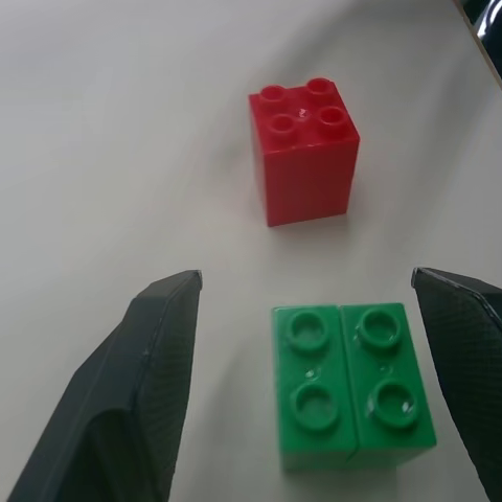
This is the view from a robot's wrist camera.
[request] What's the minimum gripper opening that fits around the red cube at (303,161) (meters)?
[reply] 0.032 meters
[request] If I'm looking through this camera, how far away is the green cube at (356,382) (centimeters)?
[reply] 9.0 centimeters
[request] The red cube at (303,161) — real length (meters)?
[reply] 0.046 meters
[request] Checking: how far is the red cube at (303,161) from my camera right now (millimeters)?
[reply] 132 millimeters
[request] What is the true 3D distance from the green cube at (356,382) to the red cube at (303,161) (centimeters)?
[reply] 7.1 centimeters
